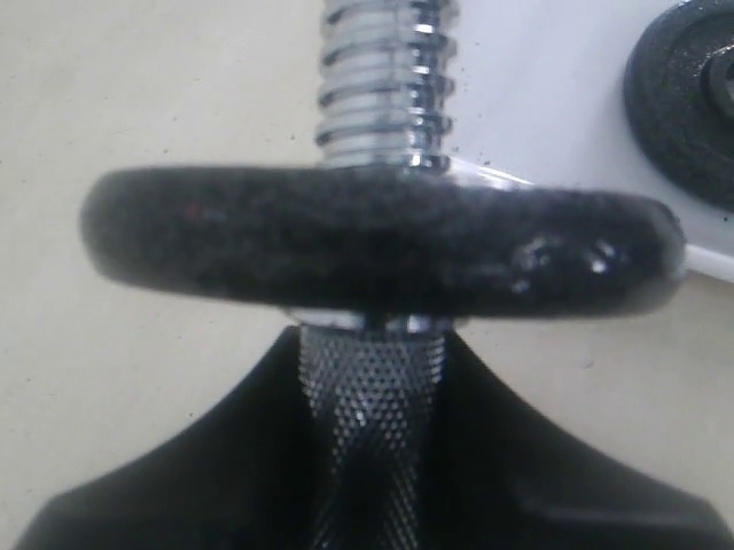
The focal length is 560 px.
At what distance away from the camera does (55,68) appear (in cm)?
24.8

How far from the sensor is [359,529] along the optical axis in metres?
0.09

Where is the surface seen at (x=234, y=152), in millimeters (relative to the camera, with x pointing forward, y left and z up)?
(231, 53, 39)

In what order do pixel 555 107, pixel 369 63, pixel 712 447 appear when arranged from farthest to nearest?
pixel 555 107
pixel 712 447
pixel 369 63

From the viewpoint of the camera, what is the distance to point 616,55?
9.36 inches

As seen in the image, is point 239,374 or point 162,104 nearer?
point 239,374

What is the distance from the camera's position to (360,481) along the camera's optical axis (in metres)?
0.09

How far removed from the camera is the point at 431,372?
0.298 feet

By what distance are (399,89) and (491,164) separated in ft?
0.48

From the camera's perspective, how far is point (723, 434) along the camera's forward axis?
0.19 m

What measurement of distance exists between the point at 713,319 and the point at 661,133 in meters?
0.07

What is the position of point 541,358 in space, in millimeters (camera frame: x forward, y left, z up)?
(197, -62, -38)

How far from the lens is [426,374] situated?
90 millimetres

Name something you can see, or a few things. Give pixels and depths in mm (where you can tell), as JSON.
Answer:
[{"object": "fitted disc", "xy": [379, 241]}, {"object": "plate", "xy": [688, 91], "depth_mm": 209}, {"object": "bar", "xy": [379, 79], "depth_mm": 86}]

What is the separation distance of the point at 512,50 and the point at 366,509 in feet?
0.68

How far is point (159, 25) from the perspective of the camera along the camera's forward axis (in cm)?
25.7

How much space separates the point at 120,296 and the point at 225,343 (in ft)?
0.14

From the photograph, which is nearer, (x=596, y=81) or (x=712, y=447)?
(x=712, y=447)
